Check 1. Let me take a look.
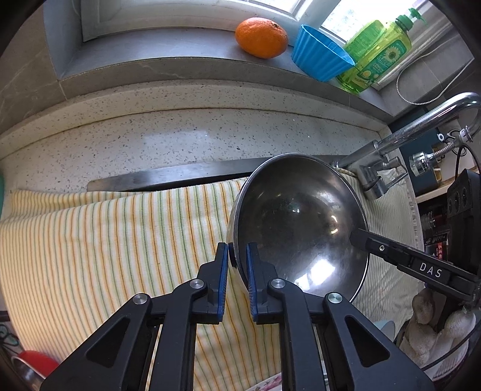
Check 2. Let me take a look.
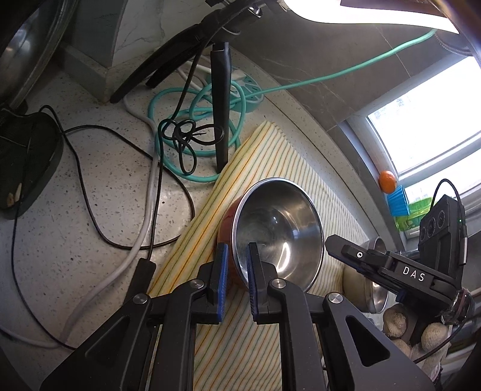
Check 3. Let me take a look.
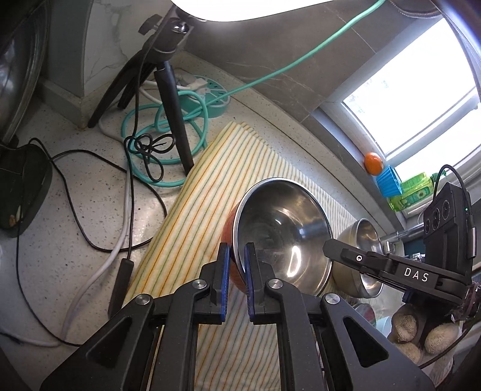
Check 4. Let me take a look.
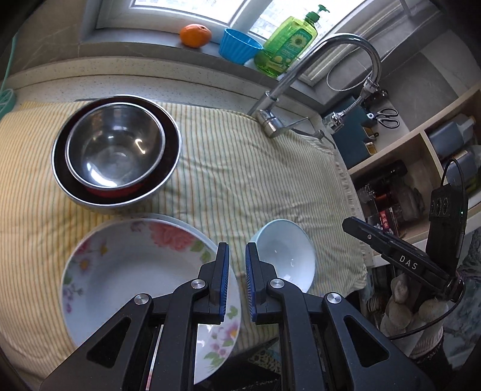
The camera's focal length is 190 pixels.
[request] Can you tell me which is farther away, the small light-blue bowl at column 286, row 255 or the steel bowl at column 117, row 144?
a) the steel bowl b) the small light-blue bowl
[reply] b
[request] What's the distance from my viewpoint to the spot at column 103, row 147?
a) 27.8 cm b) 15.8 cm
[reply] b
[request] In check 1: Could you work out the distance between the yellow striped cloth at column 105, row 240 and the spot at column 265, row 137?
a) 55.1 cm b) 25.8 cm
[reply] b
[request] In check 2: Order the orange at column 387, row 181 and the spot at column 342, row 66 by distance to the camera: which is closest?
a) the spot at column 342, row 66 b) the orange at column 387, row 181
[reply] a
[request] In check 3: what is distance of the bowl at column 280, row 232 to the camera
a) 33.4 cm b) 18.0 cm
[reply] b
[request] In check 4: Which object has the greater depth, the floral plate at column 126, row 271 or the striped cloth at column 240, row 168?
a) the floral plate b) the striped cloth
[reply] b
